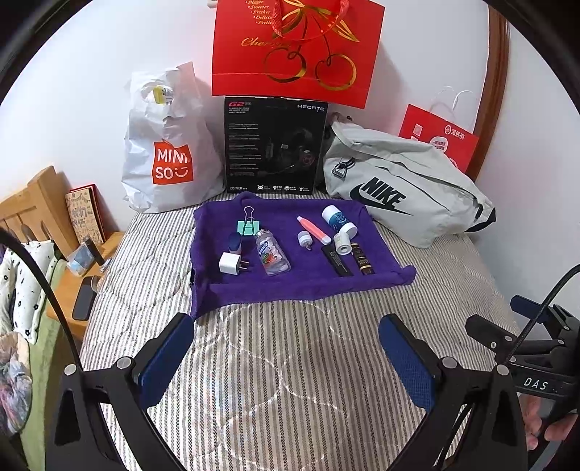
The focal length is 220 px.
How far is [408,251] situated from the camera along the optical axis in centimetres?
42.8

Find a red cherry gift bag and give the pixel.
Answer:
(297, 50)

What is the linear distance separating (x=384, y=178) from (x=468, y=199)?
190 mm

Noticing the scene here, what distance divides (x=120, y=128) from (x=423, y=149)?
2.490 ft

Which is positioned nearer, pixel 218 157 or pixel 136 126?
pixel 136 126

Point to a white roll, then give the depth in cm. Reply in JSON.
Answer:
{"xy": [342, 243], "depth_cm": 38.1}

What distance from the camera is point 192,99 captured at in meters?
0.299

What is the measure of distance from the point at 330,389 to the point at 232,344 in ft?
0.464

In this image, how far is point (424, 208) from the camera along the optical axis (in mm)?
377

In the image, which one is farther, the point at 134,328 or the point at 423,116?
the point at 423,116

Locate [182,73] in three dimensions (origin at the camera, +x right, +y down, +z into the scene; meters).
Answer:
(-0.177, -0.301, 0.253)

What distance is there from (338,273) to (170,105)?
0.392 m

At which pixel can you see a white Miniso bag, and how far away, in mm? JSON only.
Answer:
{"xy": [166, 145], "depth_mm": 327}

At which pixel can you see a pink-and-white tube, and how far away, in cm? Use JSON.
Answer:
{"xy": [313, 229], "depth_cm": 42.1}

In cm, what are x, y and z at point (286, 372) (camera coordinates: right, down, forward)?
(0.0, 15.2, 25.1)

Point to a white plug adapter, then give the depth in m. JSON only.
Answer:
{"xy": [230, 261], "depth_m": 0.333}

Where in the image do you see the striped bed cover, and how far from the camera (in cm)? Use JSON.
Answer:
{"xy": [290, 362], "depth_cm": 26.2}

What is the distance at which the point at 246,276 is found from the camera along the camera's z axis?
1.136 feet

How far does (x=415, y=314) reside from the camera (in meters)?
0.322

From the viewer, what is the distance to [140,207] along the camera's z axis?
420 mm

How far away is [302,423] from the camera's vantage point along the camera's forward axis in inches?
8.07

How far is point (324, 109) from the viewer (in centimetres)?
38.1

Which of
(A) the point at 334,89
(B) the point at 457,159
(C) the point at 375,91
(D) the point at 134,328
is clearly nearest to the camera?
(D) the point at 134,328
